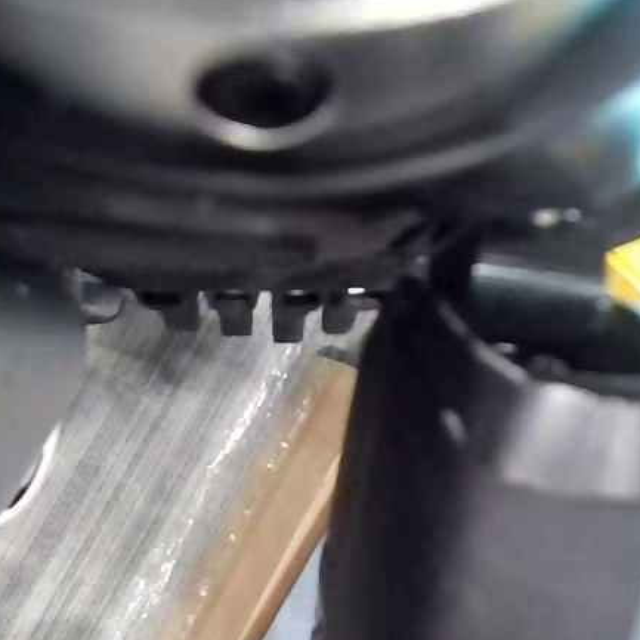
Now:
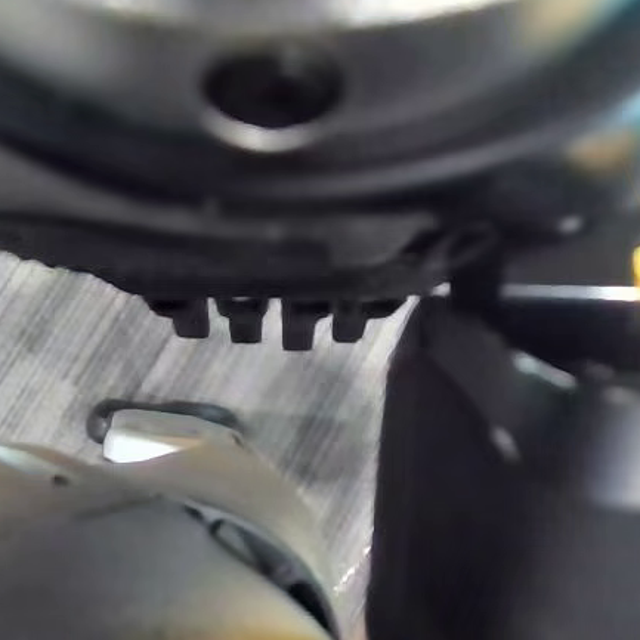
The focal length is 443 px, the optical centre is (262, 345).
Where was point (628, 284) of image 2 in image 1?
moved
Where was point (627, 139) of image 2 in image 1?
moved
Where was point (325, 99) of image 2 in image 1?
on the gripper
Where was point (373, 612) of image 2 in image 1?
on the gripper
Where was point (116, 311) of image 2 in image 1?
out of view
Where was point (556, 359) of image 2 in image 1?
on the gripper
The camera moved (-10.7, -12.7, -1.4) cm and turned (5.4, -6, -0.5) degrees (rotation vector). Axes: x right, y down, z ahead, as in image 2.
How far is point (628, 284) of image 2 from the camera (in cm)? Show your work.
Same point in image 1: it moved, so can't triangulate
Depth by eye ≈ 4.8 cm
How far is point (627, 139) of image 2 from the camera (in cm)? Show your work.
Same point in image 1: it moved, so can't triangulate
Depth by eye ≈ 4.2 cm
